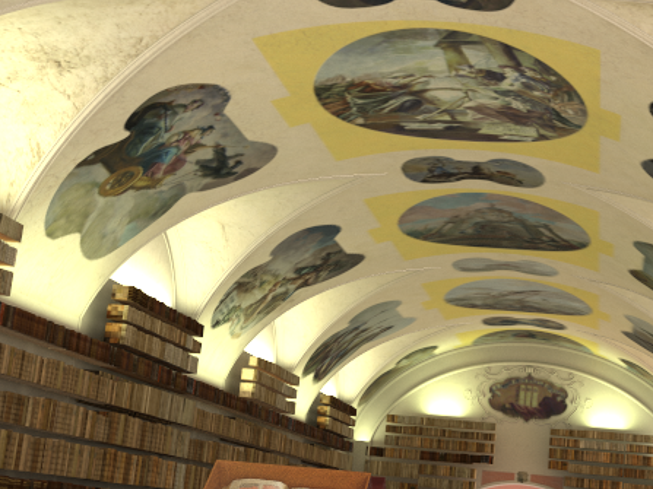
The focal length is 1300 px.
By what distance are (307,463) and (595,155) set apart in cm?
1865

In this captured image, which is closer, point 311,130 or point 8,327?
point 8,327

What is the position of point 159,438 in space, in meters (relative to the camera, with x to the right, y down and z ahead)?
(-2.79, 3.27, 22.15)

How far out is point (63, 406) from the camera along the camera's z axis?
18.2 m

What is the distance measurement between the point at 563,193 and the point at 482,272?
8312 millimetres

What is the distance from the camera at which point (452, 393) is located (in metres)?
40.7

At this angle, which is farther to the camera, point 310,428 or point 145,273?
point 310,428

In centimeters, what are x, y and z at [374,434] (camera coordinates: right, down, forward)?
(153, 597, 4091)

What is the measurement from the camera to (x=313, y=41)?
16.2m

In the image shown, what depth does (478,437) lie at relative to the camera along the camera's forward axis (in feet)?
129

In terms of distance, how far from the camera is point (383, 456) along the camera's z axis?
131 feet

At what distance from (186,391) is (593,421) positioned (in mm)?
19700

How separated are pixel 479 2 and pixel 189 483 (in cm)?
1231

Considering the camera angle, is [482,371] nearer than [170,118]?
No

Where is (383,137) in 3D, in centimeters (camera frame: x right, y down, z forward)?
(89, -166, 2010)

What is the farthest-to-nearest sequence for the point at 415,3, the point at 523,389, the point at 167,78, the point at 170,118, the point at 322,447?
the point at 523,389 > the point at 322,447 > the point at 170,118 > the point at 167,78 > the point at 415,3

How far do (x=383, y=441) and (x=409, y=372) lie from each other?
2.30m

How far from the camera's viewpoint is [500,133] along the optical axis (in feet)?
63.9

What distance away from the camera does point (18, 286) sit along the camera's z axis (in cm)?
1781

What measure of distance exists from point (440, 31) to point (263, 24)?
2154mm

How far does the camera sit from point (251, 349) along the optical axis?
29763 millimetres

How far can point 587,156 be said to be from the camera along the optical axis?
19399 millimetres

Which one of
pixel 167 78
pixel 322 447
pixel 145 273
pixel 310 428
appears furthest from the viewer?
pixel 322 447
